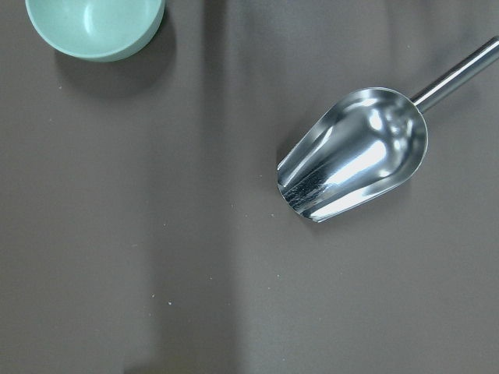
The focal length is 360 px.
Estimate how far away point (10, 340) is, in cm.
38.8
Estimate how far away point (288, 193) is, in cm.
36.8
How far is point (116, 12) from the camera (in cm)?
38.8
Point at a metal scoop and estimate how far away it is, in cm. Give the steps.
Location: (366, 146)
Edge pixels: (376, 88), (416, 169)
Size in pixels = √((416 - 376)² + (169 - 88)²) = 90 px
Real size ≈ 8.5 cm
Depth = focal length × real size / size in pixels = 360 × 8.5 / 90 = 34.0 cm
